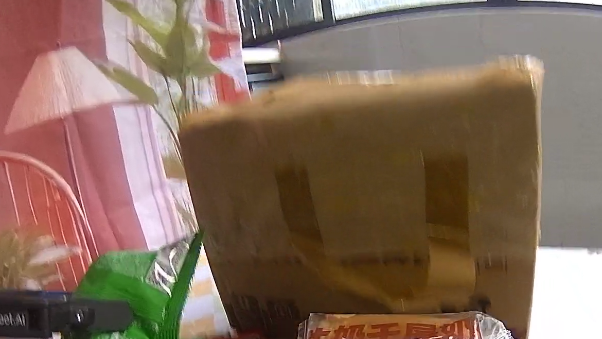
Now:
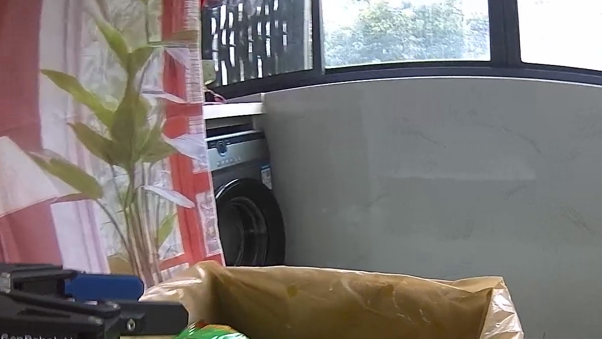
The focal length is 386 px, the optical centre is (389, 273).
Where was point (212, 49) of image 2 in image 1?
hidden
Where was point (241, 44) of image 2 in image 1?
[251, 6]
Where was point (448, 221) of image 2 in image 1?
hidden
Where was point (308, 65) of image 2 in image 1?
[318, 16]
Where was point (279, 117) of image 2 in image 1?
[294, 64]
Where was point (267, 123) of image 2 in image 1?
[285, 69]
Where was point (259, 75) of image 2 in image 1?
[271, 31]
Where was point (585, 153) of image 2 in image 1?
[581, 74]
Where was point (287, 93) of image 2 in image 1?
[300, 42]
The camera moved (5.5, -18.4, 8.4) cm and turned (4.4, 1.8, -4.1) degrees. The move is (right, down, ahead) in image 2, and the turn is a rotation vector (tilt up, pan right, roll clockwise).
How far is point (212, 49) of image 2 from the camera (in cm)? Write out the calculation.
Same point in image 1: hidden, so can't triangulate
Depth by eye ~ 146.8 cm
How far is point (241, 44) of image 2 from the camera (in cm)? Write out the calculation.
Same point in image 1: (251, 6)
Lens distortion: too large to triangulate
Depth by eye ~ 146.8 cm
